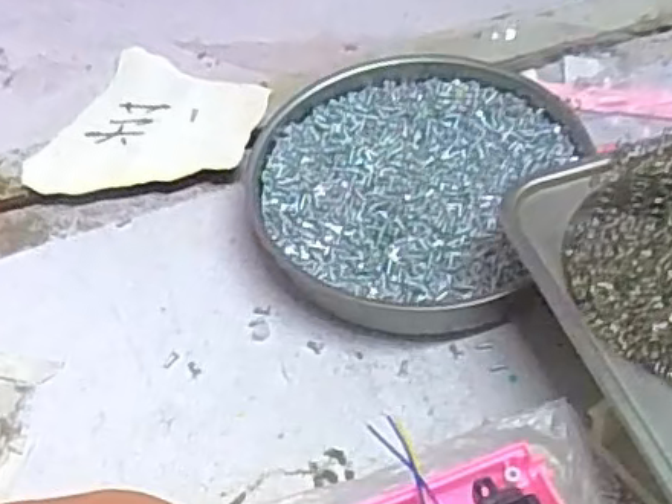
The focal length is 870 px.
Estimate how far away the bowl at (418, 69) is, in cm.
36.0
